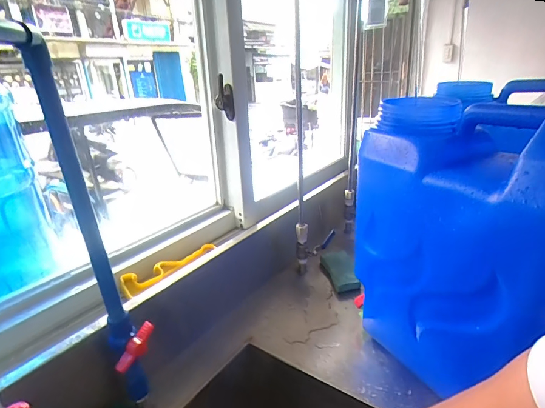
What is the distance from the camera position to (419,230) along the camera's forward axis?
1.478 ft

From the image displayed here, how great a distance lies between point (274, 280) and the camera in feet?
2.59

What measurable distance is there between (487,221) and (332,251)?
1.917 ft

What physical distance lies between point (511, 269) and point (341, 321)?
0.39 metres

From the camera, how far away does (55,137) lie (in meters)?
0.38

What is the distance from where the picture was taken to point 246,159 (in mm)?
792

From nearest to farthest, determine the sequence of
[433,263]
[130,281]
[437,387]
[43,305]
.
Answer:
[433,263] < [437,387] < [43,305] < [130,281]

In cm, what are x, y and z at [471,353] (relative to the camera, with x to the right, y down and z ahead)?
(24.6, 18.5, 42.1)

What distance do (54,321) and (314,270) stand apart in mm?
563

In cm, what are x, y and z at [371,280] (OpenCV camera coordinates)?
(16.6, 13.0, 57.9)

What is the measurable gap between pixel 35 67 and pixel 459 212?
474 millimetres

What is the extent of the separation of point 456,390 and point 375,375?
146 millimetres

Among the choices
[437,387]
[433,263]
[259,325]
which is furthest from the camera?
[259,325]

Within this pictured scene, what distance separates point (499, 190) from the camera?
36.4 centimetres

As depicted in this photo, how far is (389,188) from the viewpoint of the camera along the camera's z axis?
49.3cm

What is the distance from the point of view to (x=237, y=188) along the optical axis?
2.680 ft

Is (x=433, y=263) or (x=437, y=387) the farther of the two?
(x=437, y=387)

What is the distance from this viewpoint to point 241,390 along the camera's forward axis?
795 mm

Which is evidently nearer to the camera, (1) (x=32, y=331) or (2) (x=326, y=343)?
(1) (x=32, y=331)

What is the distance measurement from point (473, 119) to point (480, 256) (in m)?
0.18

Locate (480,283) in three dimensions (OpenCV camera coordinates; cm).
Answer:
(23.9, 9.1, 39.3)

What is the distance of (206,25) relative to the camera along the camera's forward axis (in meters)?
0.71

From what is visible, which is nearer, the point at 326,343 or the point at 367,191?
the point at 367,191
